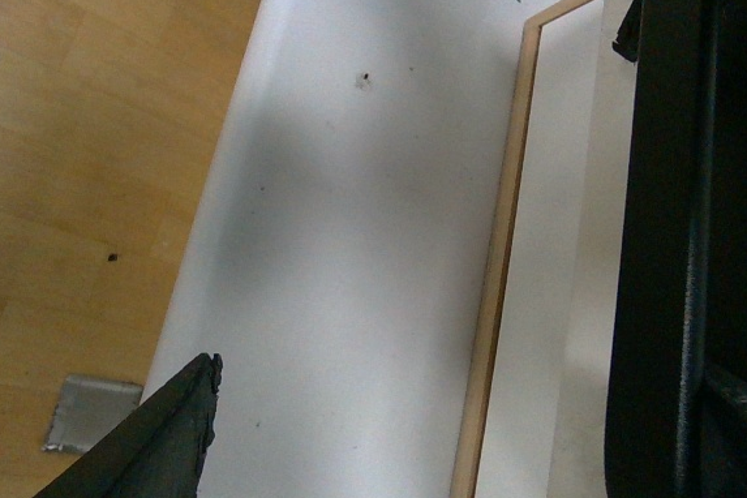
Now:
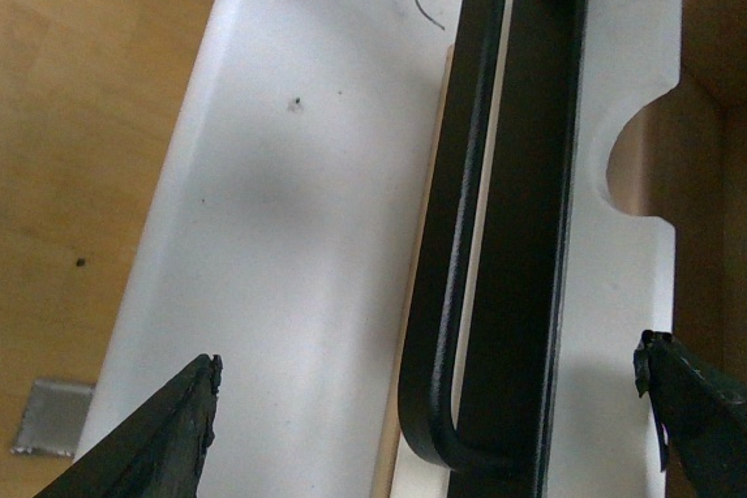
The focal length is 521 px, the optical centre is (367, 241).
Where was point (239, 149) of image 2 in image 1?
[302, 129]
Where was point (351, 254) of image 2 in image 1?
[424, 253]
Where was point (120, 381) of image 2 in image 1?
hidden
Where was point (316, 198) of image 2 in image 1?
[386, 188]
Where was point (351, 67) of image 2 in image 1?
[423, 40]
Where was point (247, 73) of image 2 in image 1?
[311, 43]
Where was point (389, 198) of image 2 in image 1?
[463, 190]
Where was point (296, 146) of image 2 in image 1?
[365, 128]
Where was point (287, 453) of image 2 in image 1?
[354, 482]
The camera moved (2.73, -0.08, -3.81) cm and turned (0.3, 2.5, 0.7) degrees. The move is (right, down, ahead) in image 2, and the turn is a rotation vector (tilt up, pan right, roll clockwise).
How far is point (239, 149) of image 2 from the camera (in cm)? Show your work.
Match in image 1: (302, 129)
Lens distortion: small
Without the rotation = (302, 129) rotated by (-0.3, -2.5, -0.7) degrees = (277, 132)
Disparity in x = 277 - 239 = 38 px
Pixels from centre = 277 - 367 = -90 px
Depth = (focal length * move right - pixels from centre * move ahead) / disparity = (521 * 2.73 - (-90) * (-3.81)) / 38 = (1422.33 - 342.9) / 38 = 1079.43 / 38 = 28.4 cm
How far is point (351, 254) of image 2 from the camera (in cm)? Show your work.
Match in image 1: (424, 253)
Lens distortion: small
Without the rotation = (424, 253) rotated by (-0.3, -2.5, -0.7) degrees = (401, 255)
Disparity in x = 401 - 351 = 50 px
Pixels from centre = 401 - 367 = 34 px
Depth = (focal length * move right - pixels from centre * move ahead) / disparity = (521 * 2.73 - 34 * (-3.81)) / 50 = (1422.33 - (-129.54)) / 50 = 1551.87 / 50 = 31.0 cm
